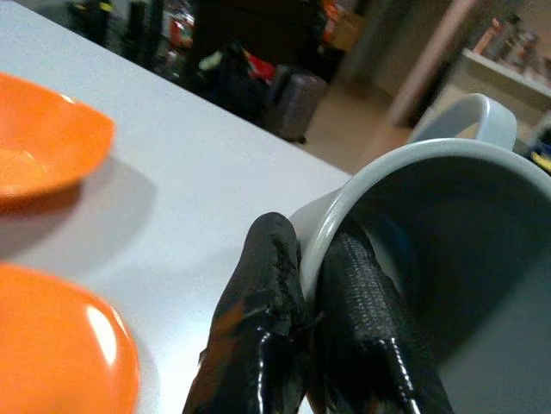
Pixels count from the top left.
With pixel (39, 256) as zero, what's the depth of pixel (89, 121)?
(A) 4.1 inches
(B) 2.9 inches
B

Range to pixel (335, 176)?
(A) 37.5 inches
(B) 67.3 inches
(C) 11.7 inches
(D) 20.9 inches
D

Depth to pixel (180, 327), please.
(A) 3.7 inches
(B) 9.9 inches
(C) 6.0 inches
B

